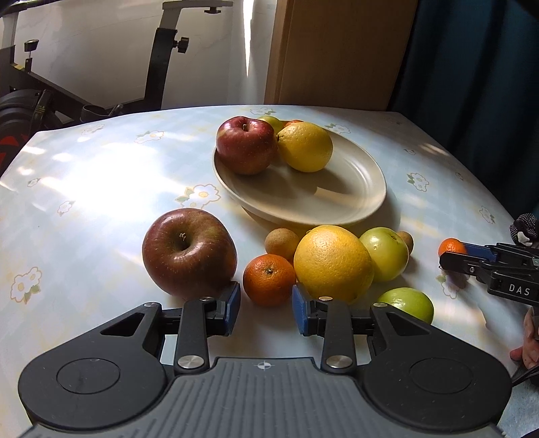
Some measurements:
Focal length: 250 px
Thinking about their actual sizes, which is smaller, the tangerine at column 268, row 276 or the dark red apple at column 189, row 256? The tangerine
How does the dark red apple compare with the beige plate at column 343, row 193 in distance from the camera? Answer closer or farther. Closer
Toward which side of the frame must the dark red apple be moved to get to the beige plate at column 343, row 193? Say left or right. Right
Does the tangerine have to move farther from or closer to the camera to get to the beige plate at column 343, row 193? Farther
If someone slid the beige plate at column 343, row 193 over to the tangerine, would it travel up or down in the frame? Down
